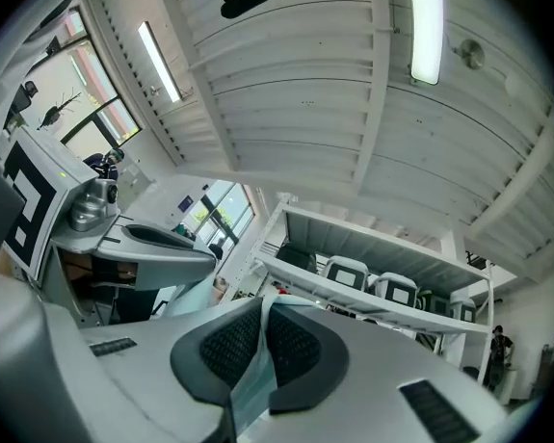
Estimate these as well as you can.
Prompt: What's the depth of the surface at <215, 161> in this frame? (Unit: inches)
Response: 104.2 in.

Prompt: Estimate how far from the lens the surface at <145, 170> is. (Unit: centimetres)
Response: 229.2 cm.

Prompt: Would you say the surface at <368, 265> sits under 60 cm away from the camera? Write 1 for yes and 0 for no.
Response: 0

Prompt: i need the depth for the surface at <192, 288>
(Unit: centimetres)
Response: 11.2 cm.

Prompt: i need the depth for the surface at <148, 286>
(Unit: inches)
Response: 2.9 in.

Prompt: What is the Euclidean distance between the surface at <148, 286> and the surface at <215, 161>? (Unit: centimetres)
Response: 308.4 cm.

